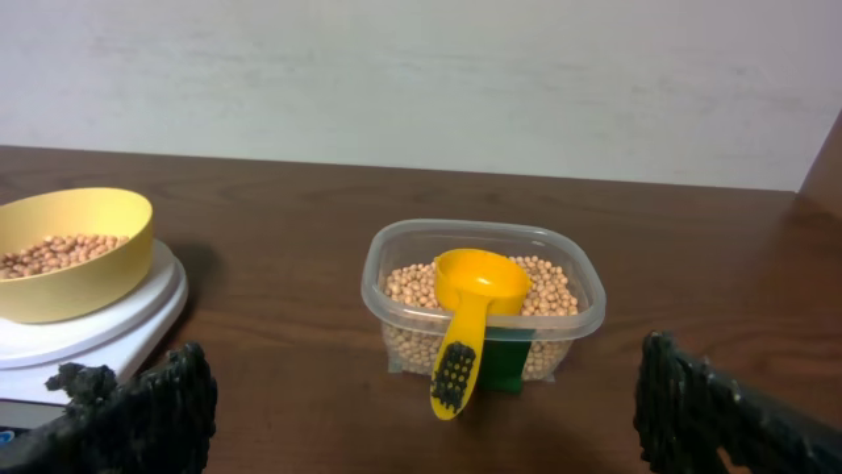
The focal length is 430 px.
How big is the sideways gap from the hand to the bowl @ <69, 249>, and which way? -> Left by 0.26 m.
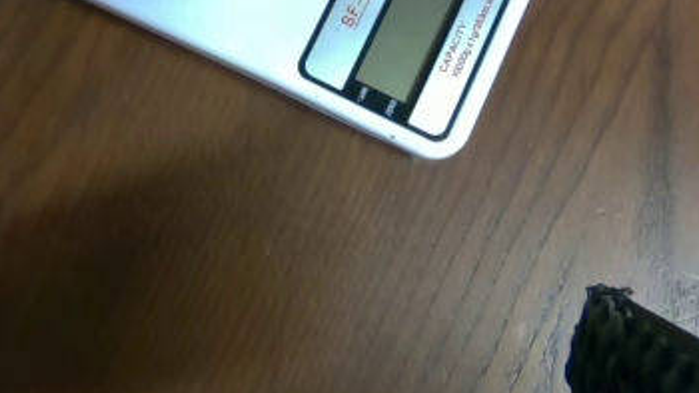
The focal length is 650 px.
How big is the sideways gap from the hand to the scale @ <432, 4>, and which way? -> Right by 0.05 m.
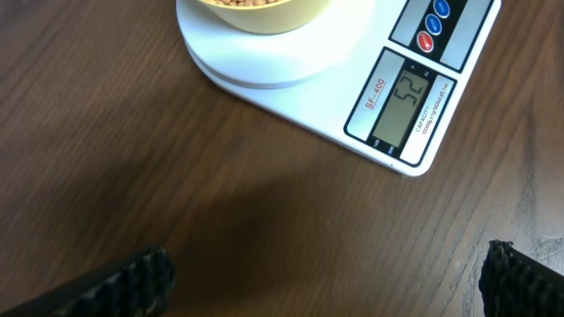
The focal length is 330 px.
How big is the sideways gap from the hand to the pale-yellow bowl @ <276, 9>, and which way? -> Left by 0.03 m.
